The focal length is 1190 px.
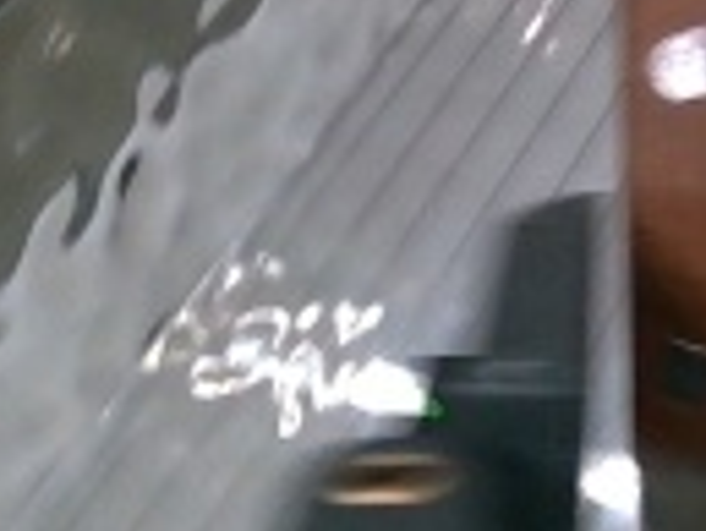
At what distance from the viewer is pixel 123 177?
0.242 m

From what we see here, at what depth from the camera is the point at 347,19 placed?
0.245 metres

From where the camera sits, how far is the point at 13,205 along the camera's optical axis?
23.2 cm

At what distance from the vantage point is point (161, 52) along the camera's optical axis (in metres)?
0.247

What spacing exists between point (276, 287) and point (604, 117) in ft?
0.221

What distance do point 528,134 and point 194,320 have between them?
0.069 metres

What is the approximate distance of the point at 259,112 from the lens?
241 millimetres

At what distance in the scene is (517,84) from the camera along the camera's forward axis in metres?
0.228

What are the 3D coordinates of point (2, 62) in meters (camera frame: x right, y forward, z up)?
(-0.058, 0.217, 0.035)

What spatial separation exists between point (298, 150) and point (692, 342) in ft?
0.498

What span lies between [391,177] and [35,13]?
67 millimetres

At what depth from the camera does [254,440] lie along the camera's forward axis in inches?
8.04

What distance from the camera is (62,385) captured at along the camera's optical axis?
22.2 centimetres

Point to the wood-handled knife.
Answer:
(697, 41)

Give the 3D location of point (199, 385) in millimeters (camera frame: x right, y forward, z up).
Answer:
(-24, 212, -20)
